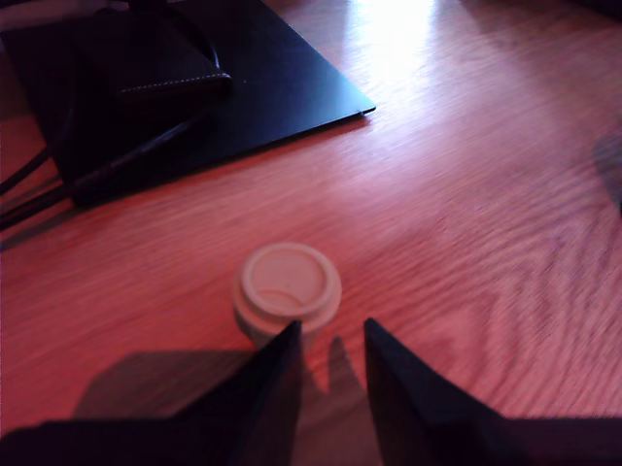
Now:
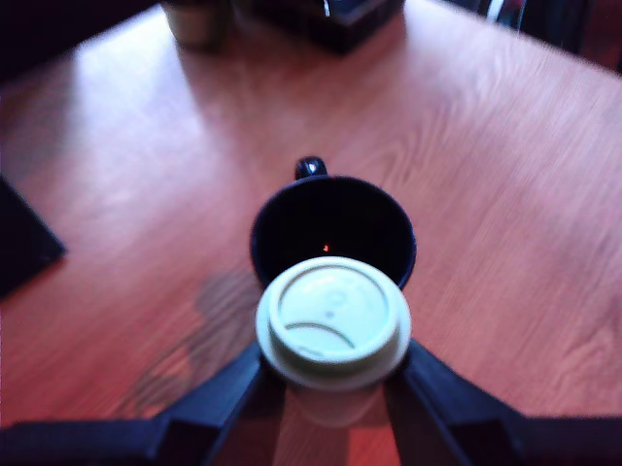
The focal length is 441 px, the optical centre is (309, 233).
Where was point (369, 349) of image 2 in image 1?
moved
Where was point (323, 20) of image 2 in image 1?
out of view
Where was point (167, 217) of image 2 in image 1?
[475, 108]
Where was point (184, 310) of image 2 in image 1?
[519, 190]
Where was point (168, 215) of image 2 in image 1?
[475, 106]
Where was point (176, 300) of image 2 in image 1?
[506, 179]
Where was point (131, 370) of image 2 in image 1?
[471, 231]
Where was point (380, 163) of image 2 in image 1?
out of view
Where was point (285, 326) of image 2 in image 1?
moved
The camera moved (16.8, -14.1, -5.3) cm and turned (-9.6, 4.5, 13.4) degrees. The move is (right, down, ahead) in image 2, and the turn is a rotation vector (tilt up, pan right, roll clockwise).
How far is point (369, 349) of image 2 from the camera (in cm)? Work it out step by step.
Match in image 1: it moved, so can't triangulate
Depth ≈ 8.9 cm
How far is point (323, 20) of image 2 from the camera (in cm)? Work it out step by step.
Match in image 1: out of view, so can't triangulate
Depth ≈ 42.3 cm
